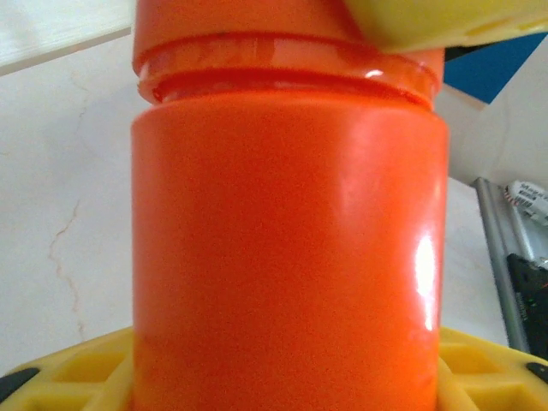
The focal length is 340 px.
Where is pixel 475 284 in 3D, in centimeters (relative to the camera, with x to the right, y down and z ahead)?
(26.1, 10.3, 43.3)

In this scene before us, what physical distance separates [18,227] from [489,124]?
70.5cm

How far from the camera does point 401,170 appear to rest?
0.051 meters

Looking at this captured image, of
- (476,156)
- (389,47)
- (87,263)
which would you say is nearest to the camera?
(389,47)

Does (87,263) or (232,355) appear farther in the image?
(87,263)

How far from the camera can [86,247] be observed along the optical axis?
1.000ft

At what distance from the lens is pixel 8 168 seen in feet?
1.107

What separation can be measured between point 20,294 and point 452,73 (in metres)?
0.664

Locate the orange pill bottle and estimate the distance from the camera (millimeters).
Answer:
(287, 248), 48 millimeters

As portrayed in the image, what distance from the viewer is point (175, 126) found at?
50 millimetres

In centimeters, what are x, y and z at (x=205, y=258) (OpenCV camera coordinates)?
(-1.0, 0.8, 5.0)

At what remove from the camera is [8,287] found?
261 mm

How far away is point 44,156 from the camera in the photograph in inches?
14.26

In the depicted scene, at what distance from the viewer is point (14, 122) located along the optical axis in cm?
38.2

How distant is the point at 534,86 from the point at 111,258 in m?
0.667

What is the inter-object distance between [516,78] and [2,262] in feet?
2.377

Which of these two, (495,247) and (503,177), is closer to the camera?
(495,247)

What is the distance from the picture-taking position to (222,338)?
50 mm
